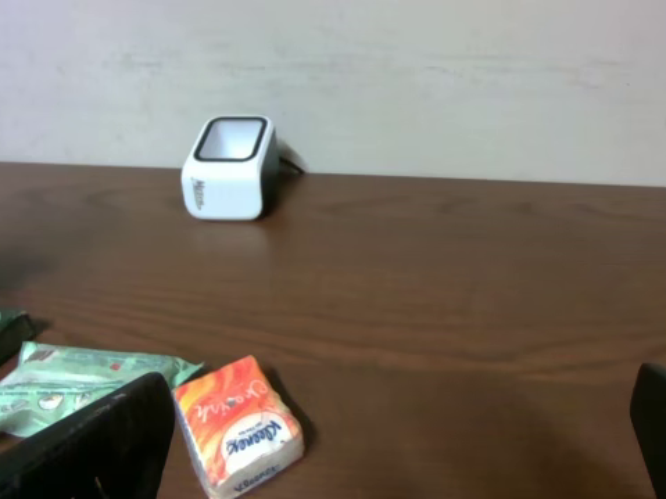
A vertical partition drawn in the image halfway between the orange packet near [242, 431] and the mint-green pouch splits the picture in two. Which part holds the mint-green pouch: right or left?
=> Left
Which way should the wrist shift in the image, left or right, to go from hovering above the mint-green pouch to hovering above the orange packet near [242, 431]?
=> Right
